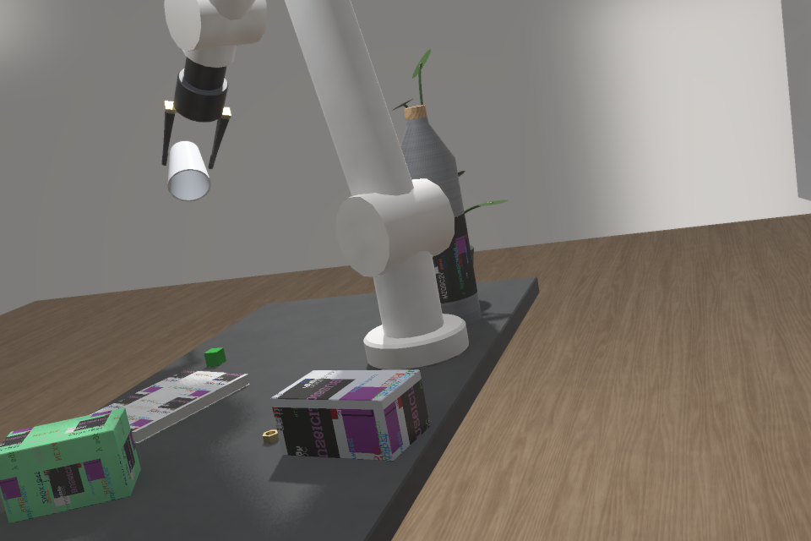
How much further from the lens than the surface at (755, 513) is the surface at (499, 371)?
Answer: By about 1.302 m.
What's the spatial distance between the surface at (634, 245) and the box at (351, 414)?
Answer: Somewhere around 4.485 m.
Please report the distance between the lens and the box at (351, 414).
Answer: 0.836 m, roughly.
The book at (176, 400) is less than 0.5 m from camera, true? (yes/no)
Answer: No
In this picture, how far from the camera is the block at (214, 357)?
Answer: 1.259 m or so.
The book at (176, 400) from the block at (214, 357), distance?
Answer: Roughly 0.175 m.
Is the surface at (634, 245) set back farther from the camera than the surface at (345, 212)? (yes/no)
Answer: Yes
